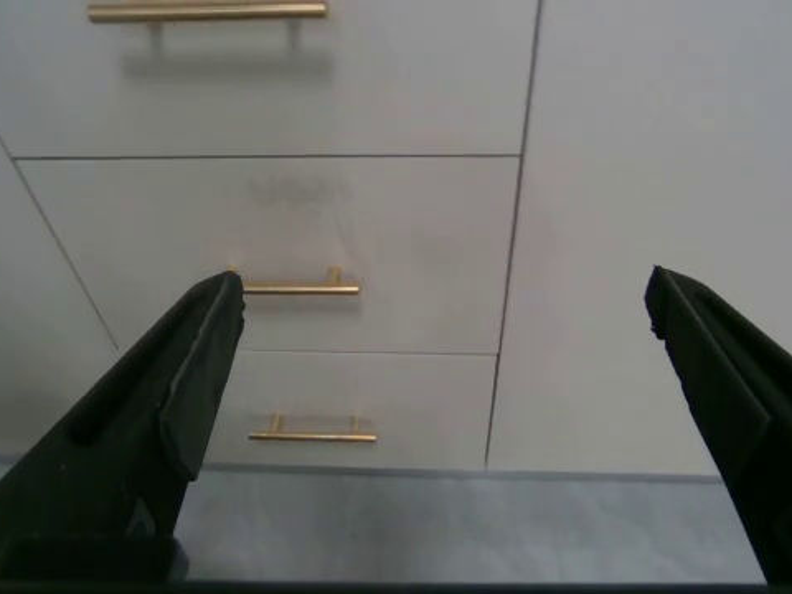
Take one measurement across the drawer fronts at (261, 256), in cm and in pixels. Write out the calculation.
Actual size: about 40.5 cm
Endpoints: (70, 256), (507, 256)
Size in pixels = 507 - 70 = 437 px
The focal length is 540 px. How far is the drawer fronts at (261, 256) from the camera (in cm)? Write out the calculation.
Distance = focal length * actual size / size in pixels = 540 * 40.5 / 437 = 50.0 cm
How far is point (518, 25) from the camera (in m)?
0.35
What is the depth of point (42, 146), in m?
0.42
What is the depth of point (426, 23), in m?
0.35
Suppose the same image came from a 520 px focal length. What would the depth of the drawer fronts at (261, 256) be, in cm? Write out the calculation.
Distance = focal length * actual size / size in pixels = 520 * 40.5 / 437 = 48.2 cm
